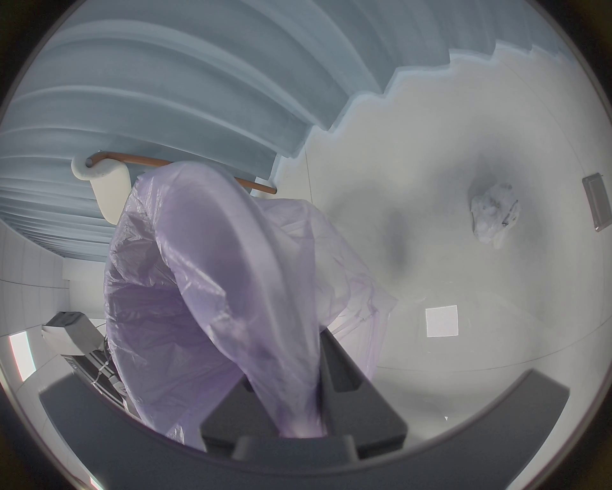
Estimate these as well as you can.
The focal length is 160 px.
Depth reading at the point at <412, 111>? 12.5 in
Is the point at <343, 143> nearer than 26 in to the camera or not? Reply YES or NO. YES
Does the camera see the point at <405, 382> from a shorter distance than the point at <193, 158>? Reply YES or NO. YES
